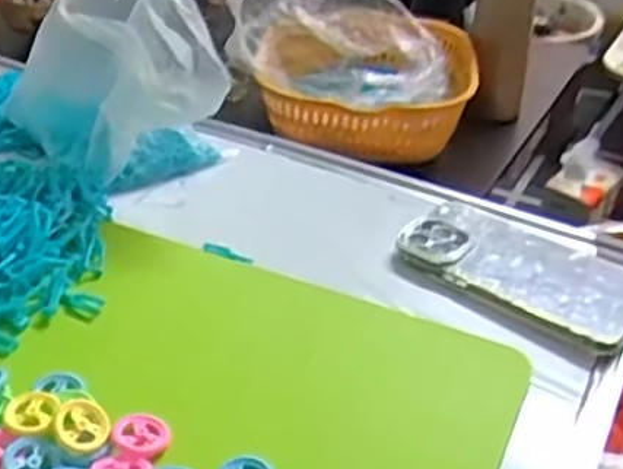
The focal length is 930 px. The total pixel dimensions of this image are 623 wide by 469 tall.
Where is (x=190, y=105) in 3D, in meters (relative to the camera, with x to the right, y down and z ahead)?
(-0.084, -0.089, 0.635)

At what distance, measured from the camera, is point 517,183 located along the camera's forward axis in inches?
59.91

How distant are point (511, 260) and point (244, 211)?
0.621ft

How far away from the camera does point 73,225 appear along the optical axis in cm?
61.9

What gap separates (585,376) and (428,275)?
11.9 centimetres

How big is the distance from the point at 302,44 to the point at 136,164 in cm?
34.3

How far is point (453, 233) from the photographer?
2.105 ft

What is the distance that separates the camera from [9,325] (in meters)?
0.55

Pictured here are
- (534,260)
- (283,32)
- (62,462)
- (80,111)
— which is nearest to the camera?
(62,462)

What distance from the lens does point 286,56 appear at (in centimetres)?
97.4

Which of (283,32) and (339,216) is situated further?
(283,32)

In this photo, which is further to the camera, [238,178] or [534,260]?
[238,178]

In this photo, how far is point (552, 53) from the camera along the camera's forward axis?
5.173 feet

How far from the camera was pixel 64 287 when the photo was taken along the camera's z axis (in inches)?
22.68

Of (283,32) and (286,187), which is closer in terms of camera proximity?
(286,187)

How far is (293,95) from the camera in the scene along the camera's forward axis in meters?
0.85

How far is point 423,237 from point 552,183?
90.6 cm

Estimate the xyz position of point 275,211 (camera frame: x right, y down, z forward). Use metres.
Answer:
(-0.026, -0.017, 0.665)

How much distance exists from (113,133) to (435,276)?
0.25 meters

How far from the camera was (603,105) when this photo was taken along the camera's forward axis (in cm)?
170.0

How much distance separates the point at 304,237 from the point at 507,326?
14.6 cm

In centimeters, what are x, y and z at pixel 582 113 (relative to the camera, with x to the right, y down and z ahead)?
(50.1, -22.4, 169.8)

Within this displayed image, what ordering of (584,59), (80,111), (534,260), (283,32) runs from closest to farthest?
(534,260)
(80,111)
(283,32)
(584,59)
